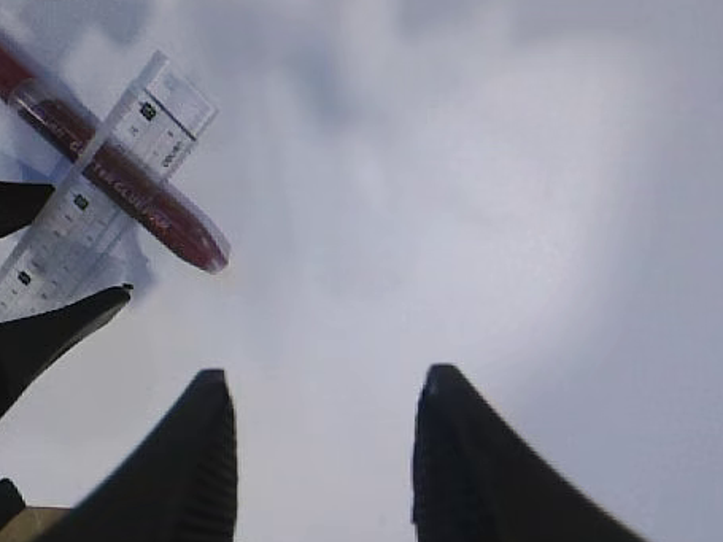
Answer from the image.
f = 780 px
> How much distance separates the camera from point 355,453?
I'd say 0.306 metres.
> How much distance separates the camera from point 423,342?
I'd say 0.280 metres.
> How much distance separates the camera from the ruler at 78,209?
I'd say 0.288 metres.
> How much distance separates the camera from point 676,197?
I'd say 0.240 metres.
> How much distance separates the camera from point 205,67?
I'd say 0.265 metres.
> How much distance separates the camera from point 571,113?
I'd say 0.239 metres.
